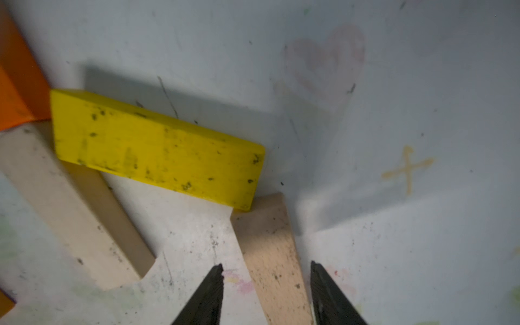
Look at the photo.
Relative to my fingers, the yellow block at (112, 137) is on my left.
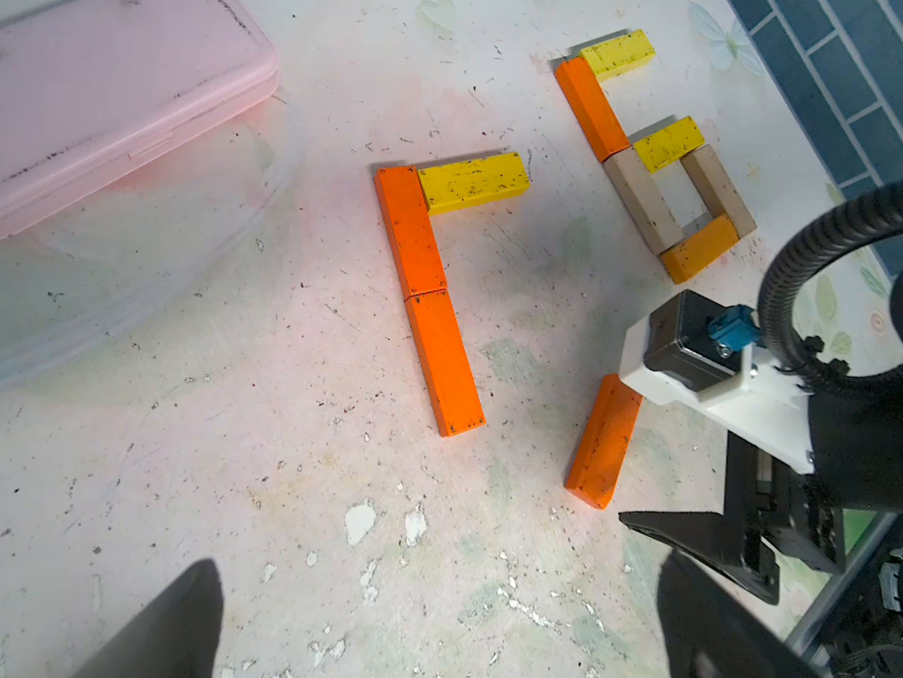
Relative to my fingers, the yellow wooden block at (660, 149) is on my right.
